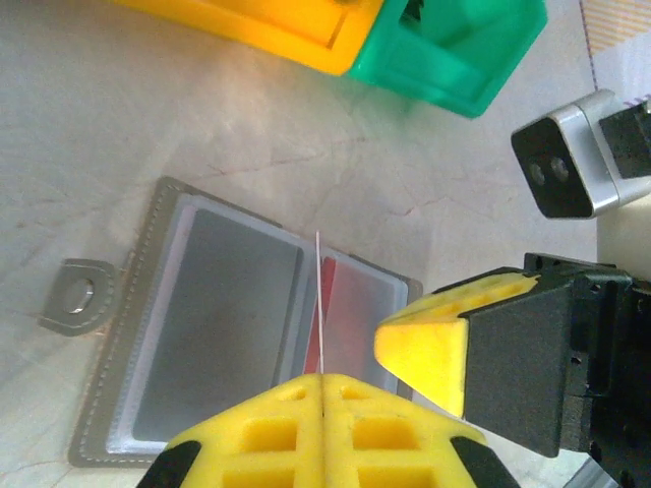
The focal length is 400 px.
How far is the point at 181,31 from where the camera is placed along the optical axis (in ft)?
0.567

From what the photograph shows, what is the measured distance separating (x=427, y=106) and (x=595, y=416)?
0.216 meters

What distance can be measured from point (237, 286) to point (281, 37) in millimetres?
104

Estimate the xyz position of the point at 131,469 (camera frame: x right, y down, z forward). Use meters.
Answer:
(-0.064, 0.076, 0.135)

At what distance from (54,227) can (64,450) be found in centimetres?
7.2

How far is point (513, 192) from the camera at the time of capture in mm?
347

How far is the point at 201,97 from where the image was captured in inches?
6.88

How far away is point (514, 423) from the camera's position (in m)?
0.132

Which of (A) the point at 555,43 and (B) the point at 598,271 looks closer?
(B) the point at 598,271

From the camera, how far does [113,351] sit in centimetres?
13.5

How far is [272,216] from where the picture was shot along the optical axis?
18.8 cm

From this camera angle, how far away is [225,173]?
177 millimetres

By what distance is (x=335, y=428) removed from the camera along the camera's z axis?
0.066 metres

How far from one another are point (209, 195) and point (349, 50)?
0.092 meters

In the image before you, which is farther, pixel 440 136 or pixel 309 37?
pixel 440 136

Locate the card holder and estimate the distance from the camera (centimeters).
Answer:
(234, 325), 16.0 centimeters

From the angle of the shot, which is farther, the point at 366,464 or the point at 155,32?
the point at 155,32

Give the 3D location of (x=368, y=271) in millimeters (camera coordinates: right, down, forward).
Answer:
(26, 14, 211)
